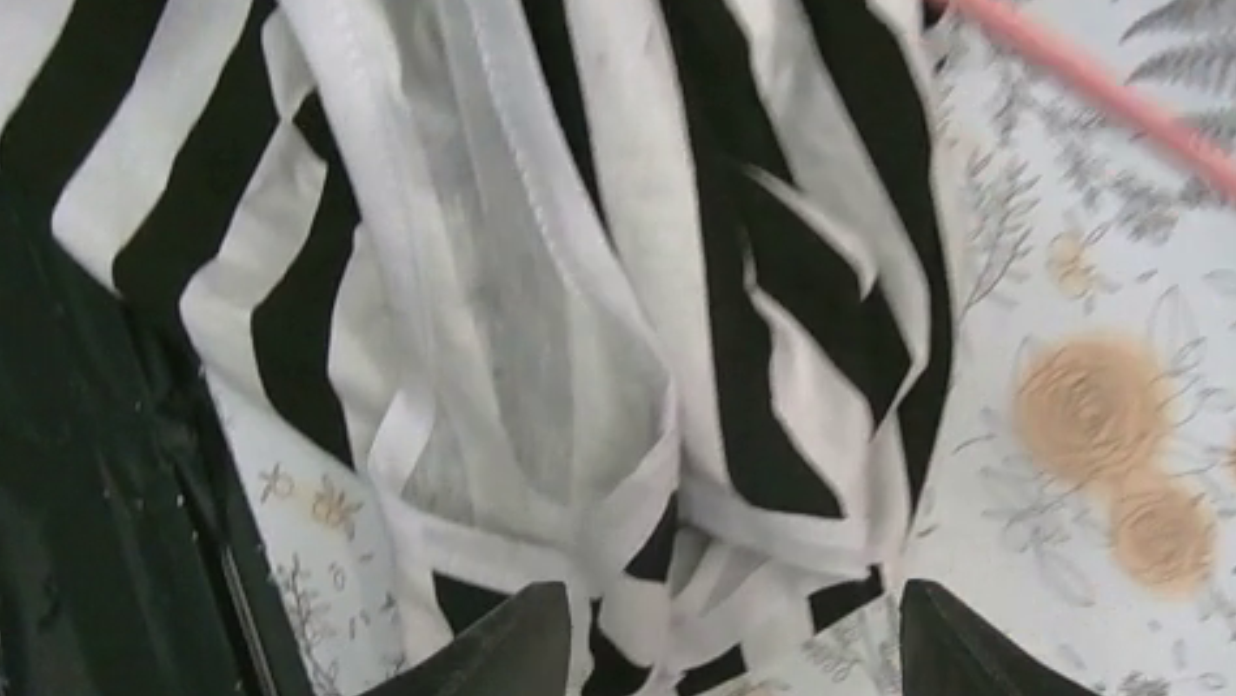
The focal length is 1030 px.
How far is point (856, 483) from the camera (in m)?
0.228
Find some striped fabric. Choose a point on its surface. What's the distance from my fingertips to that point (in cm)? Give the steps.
Where the fingertips would meet: pixel (732, 605), depth ≈ 14.9 cm
Striped fabric: pixel (512, 155), depth ≈ 19.4 cm
Ahead = object depth - fingertip depth = 19.4 - 14.9 = 4.5 cm
Right of the fingertips ≈ -4.2 cm
Down from the fingertips ≈ -7.9 cm
Total distance = sqrt(ahead^2 + right^2 + down^2) = sqrt(4.5^2 + (-4.2)^2 + (-7.9)^2) = 10.0 cm
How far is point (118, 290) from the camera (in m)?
0.258
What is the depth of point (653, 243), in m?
0.198
